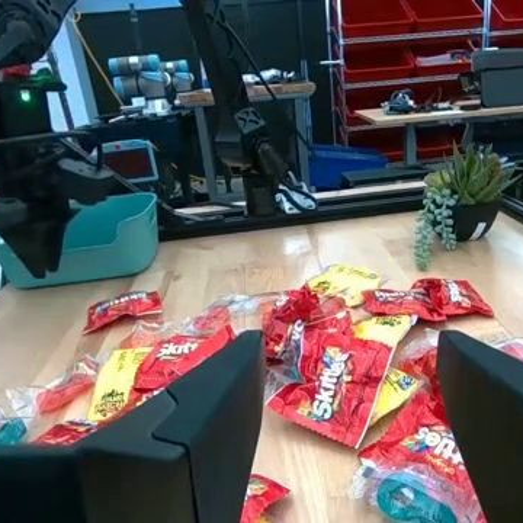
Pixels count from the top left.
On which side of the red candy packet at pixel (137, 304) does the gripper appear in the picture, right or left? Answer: Right.
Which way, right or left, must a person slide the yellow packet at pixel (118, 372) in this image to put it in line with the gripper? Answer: Right.
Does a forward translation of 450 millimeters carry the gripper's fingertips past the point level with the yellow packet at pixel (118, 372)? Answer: Yes.
